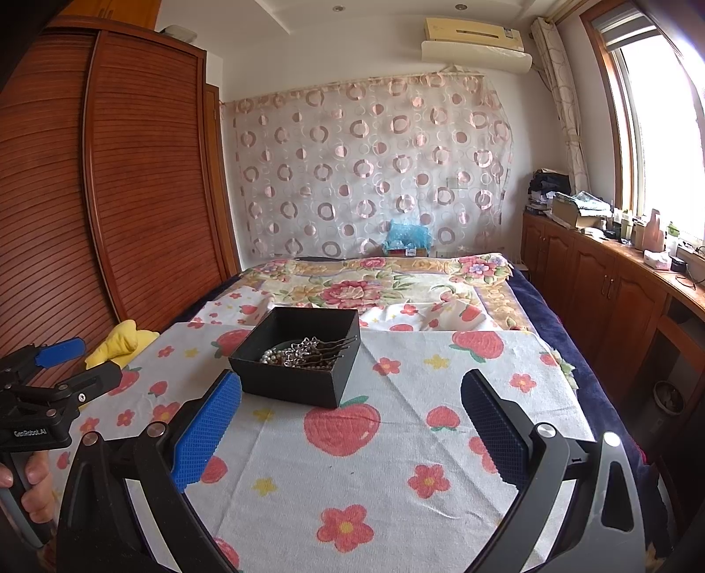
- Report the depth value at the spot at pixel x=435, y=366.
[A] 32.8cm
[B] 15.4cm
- A
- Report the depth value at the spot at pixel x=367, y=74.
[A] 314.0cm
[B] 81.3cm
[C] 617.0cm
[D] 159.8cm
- D
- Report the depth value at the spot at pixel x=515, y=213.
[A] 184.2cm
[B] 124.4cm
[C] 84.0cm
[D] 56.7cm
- A
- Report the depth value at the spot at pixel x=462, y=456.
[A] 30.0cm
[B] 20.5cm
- B
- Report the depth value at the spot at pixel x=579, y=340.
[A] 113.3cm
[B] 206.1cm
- A
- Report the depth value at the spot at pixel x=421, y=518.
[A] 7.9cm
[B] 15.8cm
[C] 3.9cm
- B
